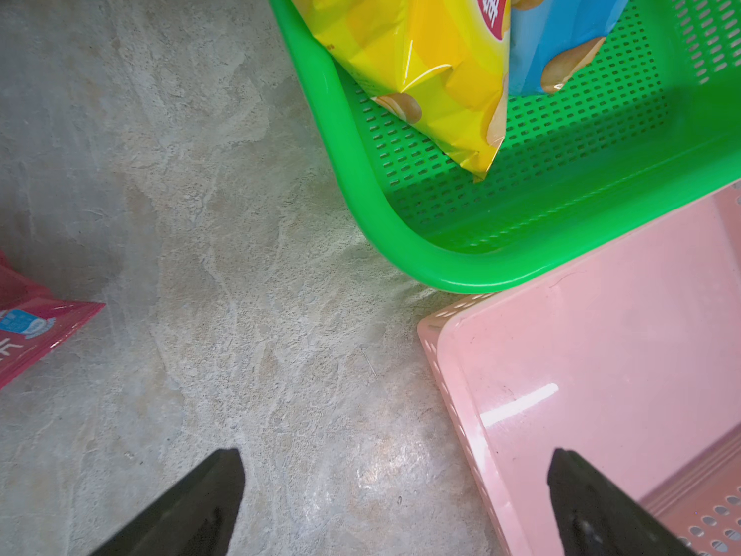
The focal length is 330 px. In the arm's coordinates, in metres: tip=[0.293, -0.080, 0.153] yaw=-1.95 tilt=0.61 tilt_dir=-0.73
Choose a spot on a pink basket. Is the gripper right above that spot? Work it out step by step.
Pink basket: pixel (666, 358)
Spot straight below the gripper: (352, 368)
Offset right in the picture ≈ 0.270 m
Offset up in the picture ≈ -0.005 m (as if seen from straight overhead; perspective puts the point's pixel above the landing spot)
Picture right, in the arm's axes = (cos(yaw), sin(yaw)) = (cos(-1.95), sin(-1.95)) = (-0.370, -0.929)
Picture up, in the arm's axes = (-sin(yaw), cos(yaw)) = (0.929, -0.370)
Move = offset right × picture right + offset up × picture up = 0.270 × (-0.370, -0.929) + (-0.005) × (0.929, -0.370) = (-0.105, -0.249) m
Target = tip + move = (0.293, -0.080) + (-0.105, -0.249) = (0.188, -0.329) m
Length of the move = √((-0.105)² + (-0.249)²) = 0.270 m
Lined up (within 0.02 m)? 0.270 ≥ 0.02, so no
